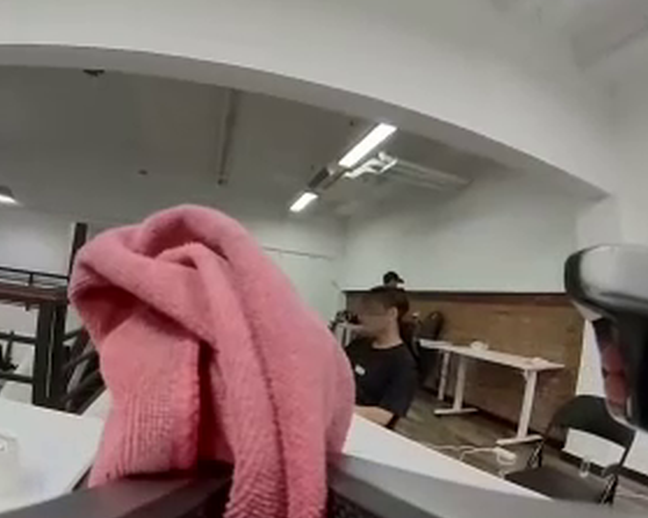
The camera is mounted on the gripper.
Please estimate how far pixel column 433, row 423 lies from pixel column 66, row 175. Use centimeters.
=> 637.8 centimeters
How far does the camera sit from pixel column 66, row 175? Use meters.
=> 4.747 meters
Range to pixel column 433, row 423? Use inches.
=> 129.8 inches
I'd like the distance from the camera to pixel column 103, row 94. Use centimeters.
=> 356.4 centimeters
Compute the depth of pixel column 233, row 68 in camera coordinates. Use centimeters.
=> 148.5 centimeters
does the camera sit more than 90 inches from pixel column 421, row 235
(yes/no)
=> Yes
